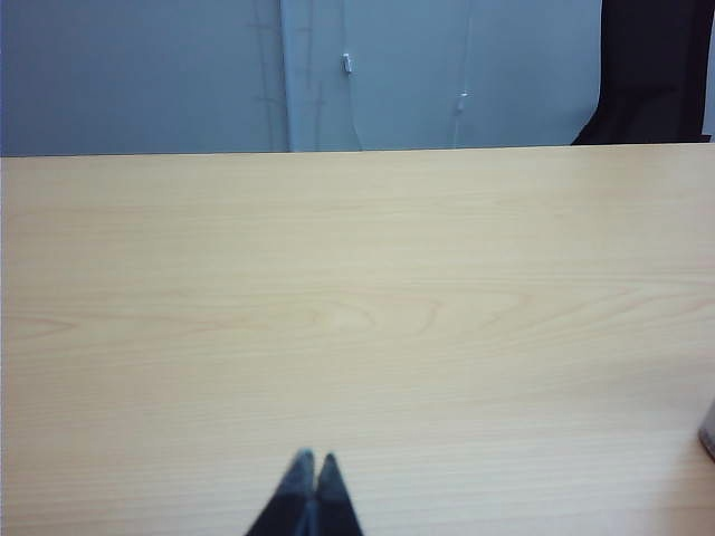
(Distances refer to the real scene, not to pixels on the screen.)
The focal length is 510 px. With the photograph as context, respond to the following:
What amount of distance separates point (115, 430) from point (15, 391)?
0.081m

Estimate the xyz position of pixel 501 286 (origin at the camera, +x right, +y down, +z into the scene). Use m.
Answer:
(0.110, 0.014, 0.415)

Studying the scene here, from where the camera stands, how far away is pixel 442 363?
336mm

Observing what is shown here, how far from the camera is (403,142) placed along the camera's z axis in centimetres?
196.3

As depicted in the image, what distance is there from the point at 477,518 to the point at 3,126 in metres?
2.050

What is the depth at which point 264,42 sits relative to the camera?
172.2 centimetres

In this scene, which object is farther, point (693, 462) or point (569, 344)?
point (569, 344)

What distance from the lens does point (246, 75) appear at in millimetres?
1767

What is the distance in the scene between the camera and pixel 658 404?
30.5cm

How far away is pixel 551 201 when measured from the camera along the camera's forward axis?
1.844 feet

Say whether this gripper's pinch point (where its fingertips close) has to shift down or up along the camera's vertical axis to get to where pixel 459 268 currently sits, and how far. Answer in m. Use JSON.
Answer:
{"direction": "up", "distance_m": 0.039}

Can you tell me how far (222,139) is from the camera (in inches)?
73.79

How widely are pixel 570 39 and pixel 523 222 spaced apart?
163.2 cm

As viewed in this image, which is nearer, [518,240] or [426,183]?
[518,240]

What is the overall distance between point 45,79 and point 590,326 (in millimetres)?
1902

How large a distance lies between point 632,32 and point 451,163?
3.489 ft

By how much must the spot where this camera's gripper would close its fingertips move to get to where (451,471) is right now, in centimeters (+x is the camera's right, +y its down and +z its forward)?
(5.3, 6.8, 17.0)

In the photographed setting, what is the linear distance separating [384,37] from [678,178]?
1368mm

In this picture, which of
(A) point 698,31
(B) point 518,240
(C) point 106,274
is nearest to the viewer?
(C) point 106,274

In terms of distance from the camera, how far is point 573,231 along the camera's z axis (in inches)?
19.67

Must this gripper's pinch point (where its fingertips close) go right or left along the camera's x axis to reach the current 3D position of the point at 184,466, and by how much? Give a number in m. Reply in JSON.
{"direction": "left", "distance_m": 0.087}

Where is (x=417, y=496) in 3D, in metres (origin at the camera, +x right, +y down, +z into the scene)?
(0.025, 0.113, 0.253)

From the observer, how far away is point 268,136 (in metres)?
1.893

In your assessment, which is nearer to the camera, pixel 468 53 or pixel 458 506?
pixel 458 506

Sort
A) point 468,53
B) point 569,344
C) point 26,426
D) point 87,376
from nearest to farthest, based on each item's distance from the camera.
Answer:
1. point 26,426
2. point 87,376
3. point 569,344
4. point 468,53

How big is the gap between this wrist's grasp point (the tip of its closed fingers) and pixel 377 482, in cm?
18.0

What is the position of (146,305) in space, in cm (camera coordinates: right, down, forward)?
(-17.0, 2.8, 39.2)
